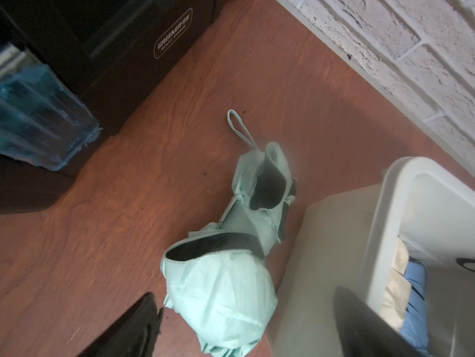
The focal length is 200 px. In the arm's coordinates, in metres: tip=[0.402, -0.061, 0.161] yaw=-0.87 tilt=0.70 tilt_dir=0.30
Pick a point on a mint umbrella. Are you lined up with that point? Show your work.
Mint umbrella: pixel (222, 303)
Where the gripper would land, going straight down: (225, 269)
Gap right in the image: about 0.000 m
Gap up in the image: about -0.025 m
Image right, in the arm's axes = (cos(yaw), sin(yaw)) = (cos(-0.87), sin(-0.87)) = (0.645, -0.764)
Image up, in the arm's axes = (-sin(yaw), cos(yaw)) = (0.764, 0.645)
Move = gap right * image right + gap up * image up = 0.000 * (0.645, -0.764) + (-0.025) * (0.764, 0.645) = (-0.019, -0.016) m
Goal = tip + move = (0.402, -0.061) + (-0.019, -0.016) = (0.383, -0.077) m
Length of the move = sqrt((-0.019)^2 + (-0.016)^2) = 0.025 m
Lined up (within 0.02 m)? 0.025 >= 0.02, so no
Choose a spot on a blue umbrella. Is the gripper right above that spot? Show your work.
Blue umbrella: pixel (415, 309)
Where the gripper would land, going straight down: (225, 269)
Gap right in the image: about 0.267 m
Gap up in the image: about -0.077 m
Image right, in the arm's axes = (cos(yaw), sin(yaw)) = (cos(-0.87), sin(-0.87)) = (0.645, -0.764)
Image up, in the arm's axes = (-sin(yaw), cos(yaw)) = (0.764, 0.645)
Move = gap right * image right + gap up * image up = 0.267 * (0.645, -0.764) + (-0.077) * (0.764, 0.645) = (0.113, -0.254) m
Goal = tip + move = (0.402, -0.061) + (0.113, -0.254) = (0.515, -0.315) m
Length of the move = sqrt(0.113^2 + (-0.254)^2) = 0.278 m
Lined up (within 0.02 m)? 0.278 >= 0.02, so no
